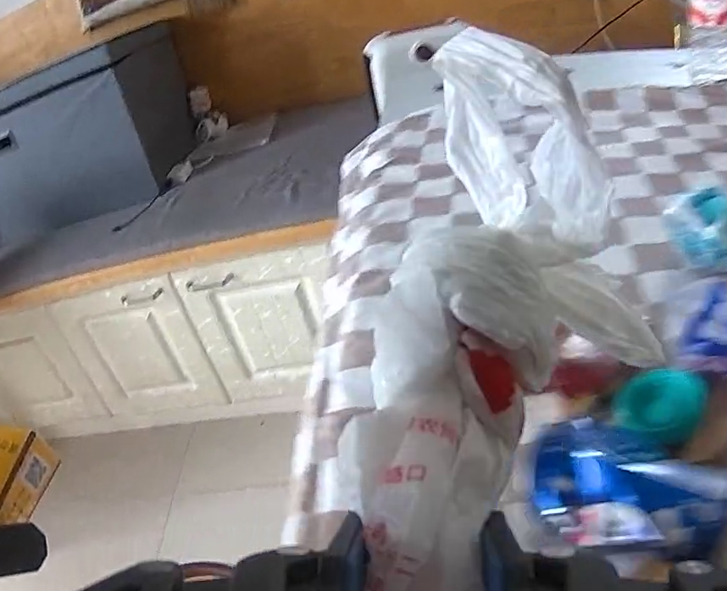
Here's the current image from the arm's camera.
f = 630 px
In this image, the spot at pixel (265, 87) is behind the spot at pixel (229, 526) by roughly 0.33 m.
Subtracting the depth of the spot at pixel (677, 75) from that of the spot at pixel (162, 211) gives 0.51 m.
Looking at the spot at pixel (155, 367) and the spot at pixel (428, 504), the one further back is the spot at pixel (155, 367).
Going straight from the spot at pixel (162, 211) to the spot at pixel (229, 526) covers 0.68 m.
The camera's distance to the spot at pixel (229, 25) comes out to 1.47 m.
